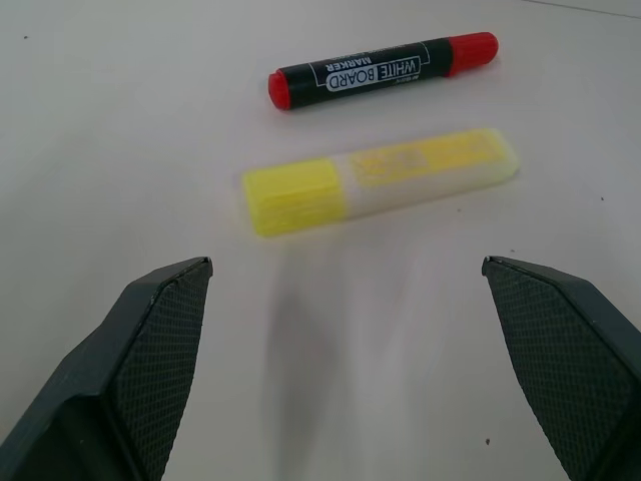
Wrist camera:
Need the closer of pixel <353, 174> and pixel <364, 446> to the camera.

Pixel <364, 446>.

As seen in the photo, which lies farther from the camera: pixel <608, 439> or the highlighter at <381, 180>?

The highlighter at <381, 180>.

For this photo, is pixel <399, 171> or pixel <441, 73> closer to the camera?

Pixel <399, 171>.

